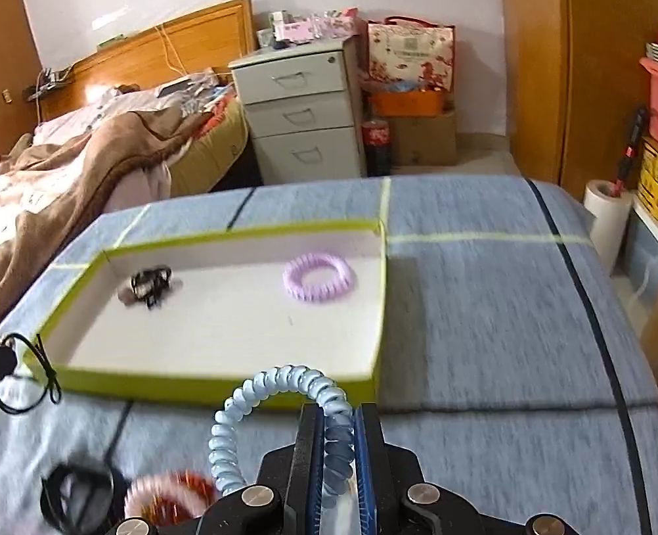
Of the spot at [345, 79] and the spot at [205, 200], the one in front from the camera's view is the spot at [205, 200].
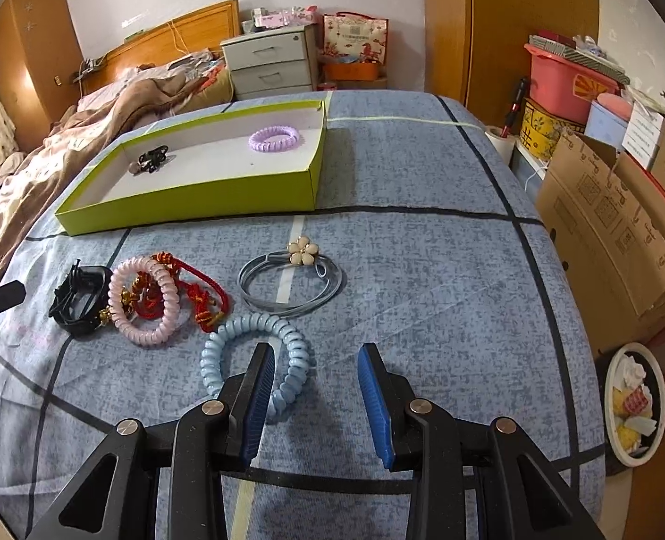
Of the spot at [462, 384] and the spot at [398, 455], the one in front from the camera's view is the spot at [398, 455].
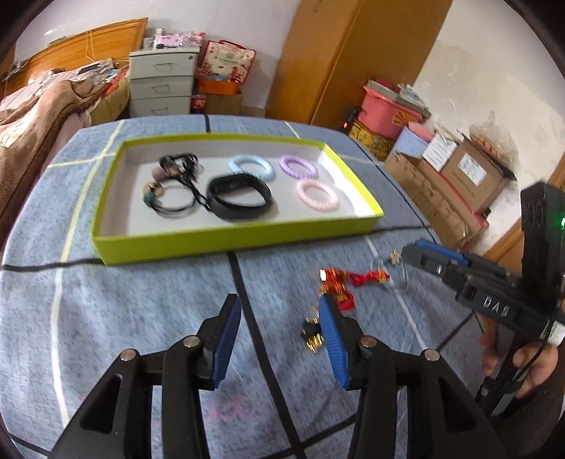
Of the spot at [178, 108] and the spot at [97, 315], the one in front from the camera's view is the spot at [97, 315].
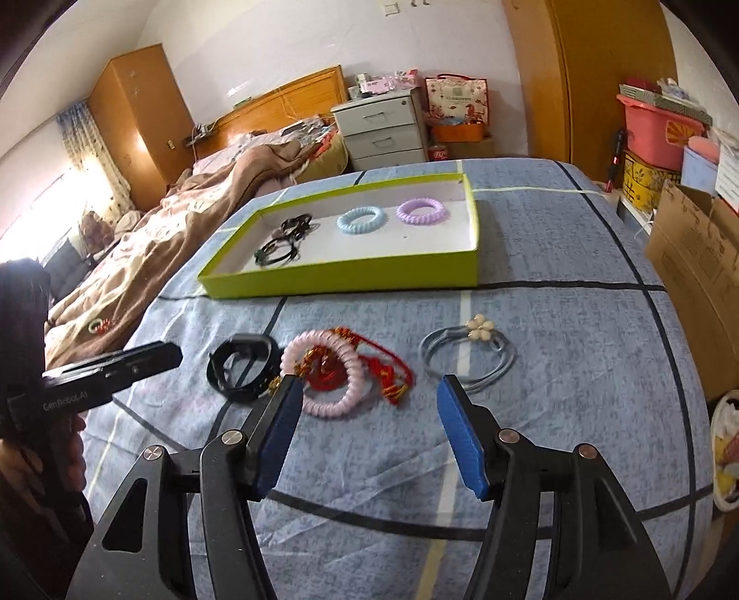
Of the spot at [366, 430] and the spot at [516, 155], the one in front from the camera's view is the spot at [366, 430].
